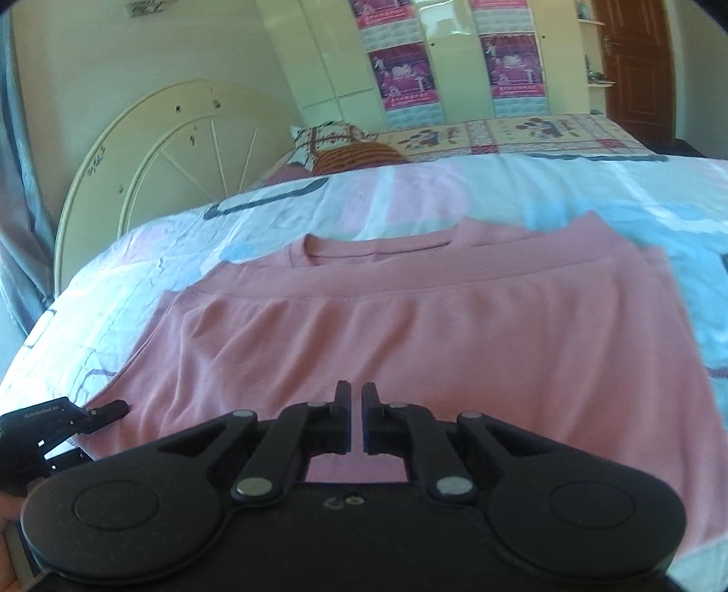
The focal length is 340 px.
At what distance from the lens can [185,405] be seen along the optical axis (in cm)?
24.8

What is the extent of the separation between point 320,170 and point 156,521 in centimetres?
137.2

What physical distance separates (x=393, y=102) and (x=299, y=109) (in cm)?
68.9

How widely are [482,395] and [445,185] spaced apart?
29.6 cm

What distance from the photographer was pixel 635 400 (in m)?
0.14

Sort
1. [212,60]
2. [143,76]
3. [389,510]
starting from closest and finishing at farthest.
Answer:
1. [389,510]
2. [143,76]
3. [212,60]

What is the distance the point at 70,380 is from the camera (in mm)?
339

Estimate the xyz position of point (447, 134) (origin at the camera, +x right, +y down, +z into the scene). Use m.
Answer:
(0.437, -0.868, 1.469)

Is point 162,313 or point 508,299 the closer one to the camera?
point 508,299

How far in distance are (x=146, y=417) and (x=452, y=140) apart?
5.139ft

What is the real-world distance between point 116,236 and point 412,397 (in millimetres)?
1130

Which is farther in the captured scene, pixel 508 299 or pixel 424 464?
pixel 508 299

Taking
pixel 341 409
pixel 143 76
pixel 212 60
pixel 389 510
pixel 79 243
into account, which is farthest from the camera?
pixel 212 60

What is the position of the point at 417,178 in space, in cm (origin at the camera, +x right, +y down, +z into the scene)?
(8.0, -17.9, 43.0)

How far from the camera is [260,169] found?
166.7 centimetres

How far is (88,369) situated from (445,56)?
2.39 metres

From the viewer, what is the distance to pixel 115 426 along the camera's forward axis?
24.7 centimetres

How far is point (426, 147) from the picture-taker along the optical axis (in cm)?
138.0

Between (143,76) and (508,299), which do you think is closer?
(508,299)

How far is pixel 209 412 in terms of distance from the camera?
228mm

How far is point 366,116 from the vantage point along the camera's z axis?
211.1cm

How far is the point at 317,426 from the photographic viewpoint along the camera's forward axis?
95 millimetres

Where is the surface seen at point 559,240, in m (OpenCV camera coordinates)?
(0.177, -0.061, 0.256)
